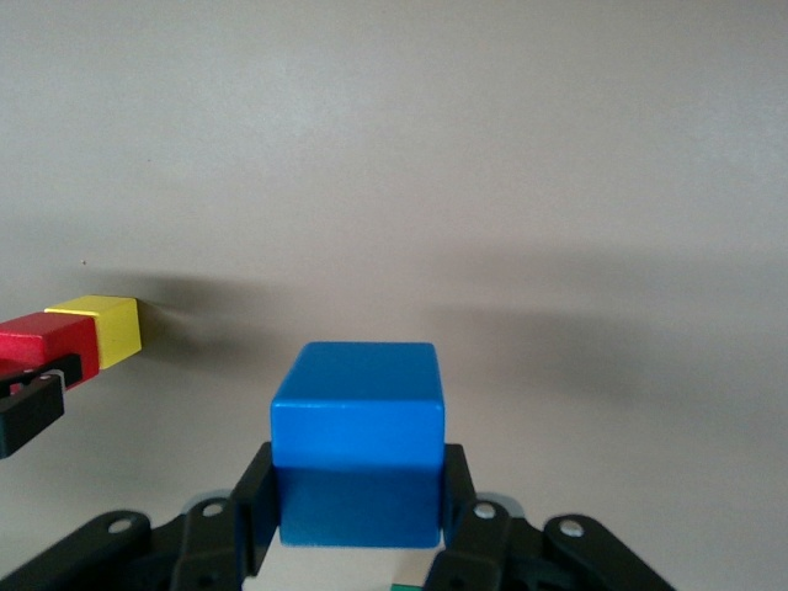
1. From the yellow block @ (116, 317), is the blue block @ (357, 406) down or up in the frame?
Down.
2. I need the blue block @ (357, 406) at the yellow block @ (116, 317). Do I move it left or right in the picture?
Left.
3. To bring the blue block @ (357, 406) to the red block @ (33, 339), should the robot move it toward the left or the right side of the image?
Left.
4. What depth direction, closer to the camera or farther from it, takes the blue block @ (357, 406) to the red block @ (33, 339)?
Farther.
